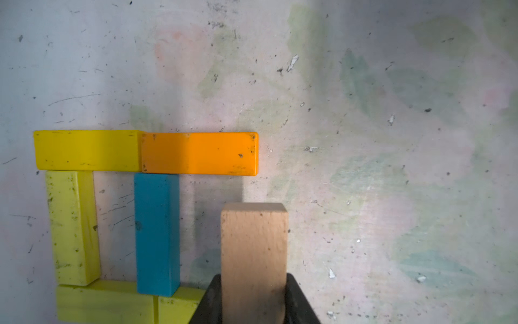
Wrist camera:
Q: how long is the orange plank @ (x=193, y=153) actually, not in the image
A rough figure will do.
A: about 85 mm
